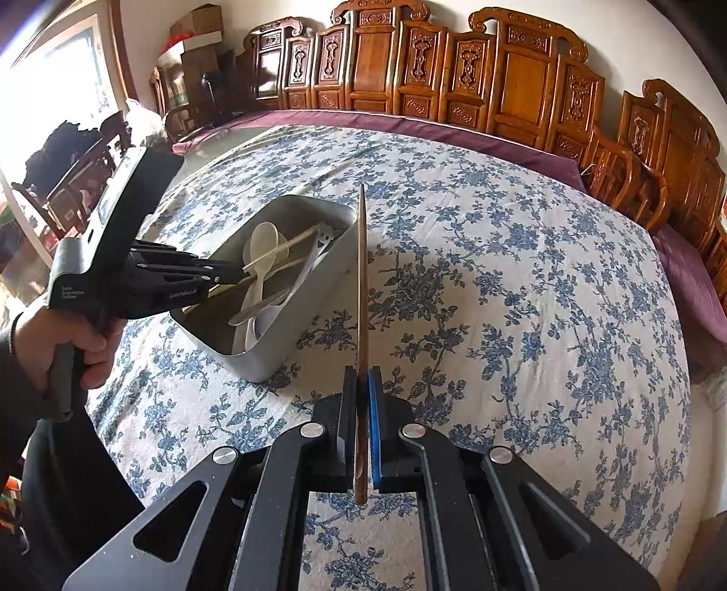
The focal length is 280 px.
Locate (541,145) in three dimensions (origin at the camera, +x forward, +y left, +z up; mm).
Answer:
(837, -744, 667)

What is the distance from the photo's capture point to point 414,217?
1.214 ft

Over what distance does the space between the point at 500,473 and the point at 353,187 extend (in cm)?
44.4

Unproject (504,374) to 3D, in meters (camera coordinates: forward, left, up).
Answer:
(0.229, -0.131, -0.062)

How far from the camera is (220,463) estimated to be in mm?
61

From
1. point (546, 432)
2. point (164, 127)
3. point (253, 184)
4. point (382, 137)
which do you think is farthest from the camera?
point (164, 127)

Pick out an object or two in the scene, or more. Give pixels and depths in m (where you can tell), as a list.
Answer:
- blue-flowered tablecloth (500, 295): 0.283 m
- tray (295, 336): 0.253 m
- brown chopstick (362, 272)

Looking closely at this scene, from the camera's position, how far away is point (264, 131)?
0.692 meters

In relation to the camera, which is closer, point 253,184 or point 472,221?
point 472,221

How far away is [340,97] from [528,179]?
45.44 inches

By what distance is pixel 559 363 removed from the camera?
0.228 meters

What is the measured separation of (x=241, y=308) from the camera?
0.277 metres

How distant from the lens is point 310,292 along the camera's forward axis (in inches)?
9.85

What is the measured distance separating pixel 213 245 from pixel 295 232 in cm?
12.9

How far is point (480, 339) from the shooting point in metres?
0.253

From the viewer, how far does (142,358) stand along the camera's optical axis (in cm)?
25.1

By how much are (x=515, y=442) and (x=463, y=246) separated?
238 mm

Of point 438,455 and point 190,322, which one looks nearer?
point 438,455
